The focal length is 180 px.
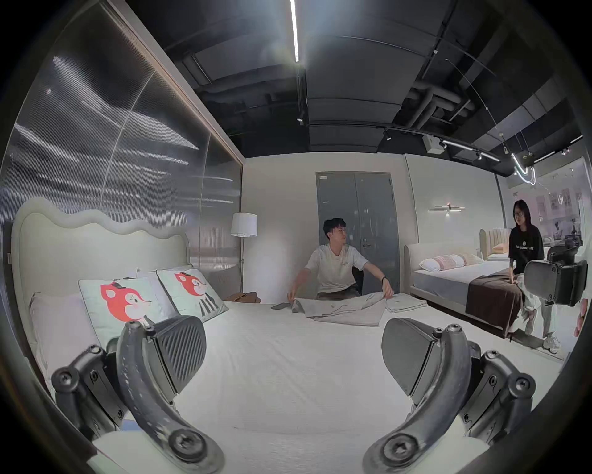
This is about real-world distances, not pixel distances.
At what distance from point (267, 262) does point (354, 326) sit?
2244mm

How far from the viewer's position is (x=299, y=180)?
3.042 m

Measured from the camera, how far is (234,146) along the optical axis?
2.585m

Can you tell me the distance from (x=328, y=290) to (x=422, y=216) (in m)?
2.570

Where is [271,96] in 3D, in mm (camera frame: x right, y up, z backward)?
(-459, 2526, -2489)

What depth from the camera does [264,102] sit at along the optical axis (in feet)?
8.738

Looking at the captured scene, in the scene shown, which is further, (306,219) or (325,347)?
(306,219)

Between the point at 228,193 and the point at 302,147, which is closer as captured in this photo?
the point at 228,193

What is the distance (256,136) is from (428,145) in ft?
12.379

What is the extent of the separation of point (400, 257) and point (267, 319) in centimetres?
271.5

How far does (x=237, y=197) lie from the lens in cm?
298.8

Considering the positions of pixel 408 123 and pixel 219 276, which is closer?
pixel 219 276

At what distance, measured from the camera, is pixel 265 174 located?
3.105 meters

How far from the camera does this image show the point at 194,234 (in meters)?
1.690

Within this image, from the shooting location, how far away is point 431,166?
2.850m

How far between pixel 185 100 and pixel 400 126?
3.022 meters

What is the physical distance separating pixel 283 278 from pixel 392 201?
2407 millimetres

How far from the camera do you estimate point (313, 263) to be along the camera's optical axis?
5.629 ft

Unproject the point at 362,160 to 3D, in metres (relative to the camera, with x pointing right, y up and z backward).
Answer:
(1.252, 1.456, -2.990)

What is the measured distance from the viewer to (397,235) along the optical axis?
2.827 metres

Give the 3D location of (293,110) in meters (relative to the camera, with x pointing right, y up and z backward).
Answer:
(-0.058, 2.503, -2.883)

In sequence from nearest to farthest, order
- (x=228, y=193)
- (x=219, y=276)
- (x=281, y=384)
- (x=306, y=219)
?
(x=281, y=384) → (x=219, y=276) → (x=228, y=193) → (x=306, y=219)

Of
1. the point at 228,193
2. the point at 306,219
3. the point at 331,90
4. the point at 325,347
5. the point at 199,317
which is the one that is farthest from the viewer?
the point at 306,219
